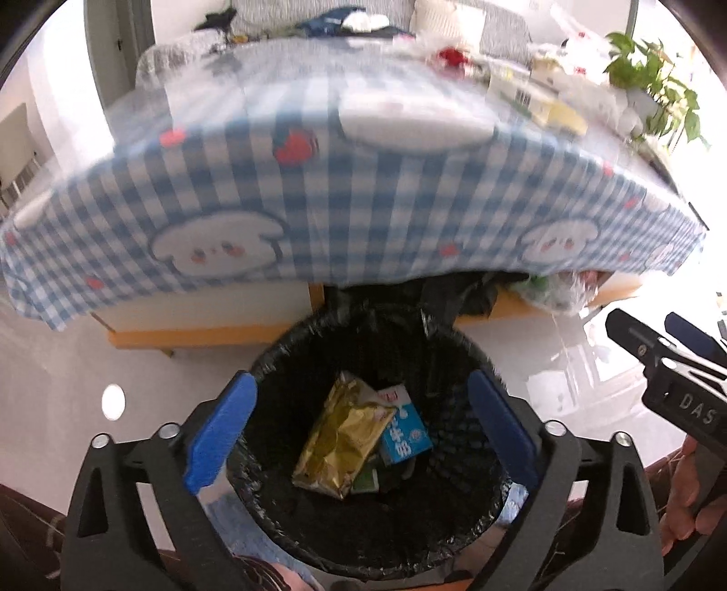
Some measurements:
Operator: Compared with the gold wrapper, is the spot at pixel <493, 232> farther from the camera? Reply YES or NO.
Robot: NO.
Operator: Find the bin and give the pixel.
Robot: <282, 355>
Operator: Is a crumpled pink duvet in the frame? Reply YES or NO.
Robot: NO.
